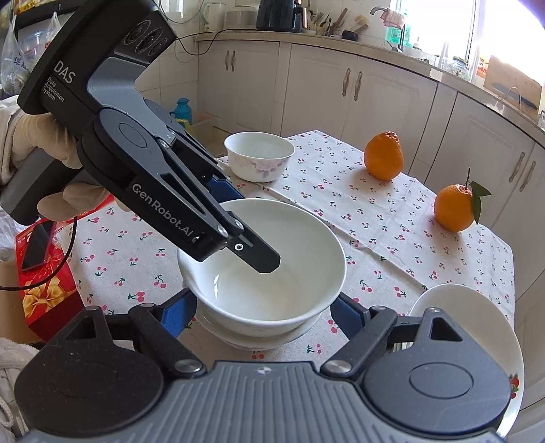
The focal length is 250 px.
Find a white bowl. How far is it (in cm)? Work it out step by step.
Position in the image: (267, 162)
Endpoints: (228, 156), (288, 158)
Size in the image = √((288 − 228)² + (158 − 156)²) = 60 px
True size ≈ 8.8 cm
Depth = focal length × true size / size in the image = 250 × 8.8 / 60 = 36.7 cm
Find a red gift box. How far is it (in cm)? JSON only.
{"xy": [59, 291], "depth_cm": 34.4}
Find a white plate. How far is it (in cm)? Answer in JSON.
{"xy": [468, 306], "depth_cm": 20.7}
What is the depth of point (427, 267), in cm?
29.5
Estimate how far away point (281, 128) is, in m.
1.387
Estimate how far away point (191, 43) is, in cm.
138.8
